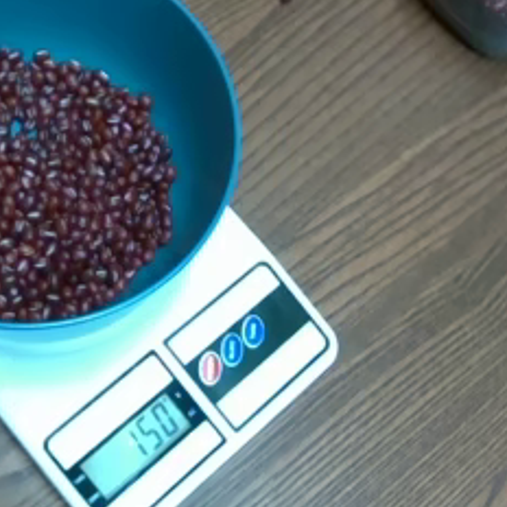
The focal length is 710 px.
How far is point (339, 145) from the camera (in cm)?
40.6
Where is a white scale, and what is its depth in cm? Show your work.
Position in the image: (134, 396)
Edge pixels: (15, 436), (259, 240)
Apparent size = √((259 - 15)² + (436 - 240)²) = 313 px
Actual size ≈ 15.1 cm
Depth = focal length × actual size / apparent size = 710 × 15.1 / 313 = 34.3 cm
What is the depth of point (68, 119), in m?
0.332
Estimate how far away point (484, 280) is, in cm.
39.3
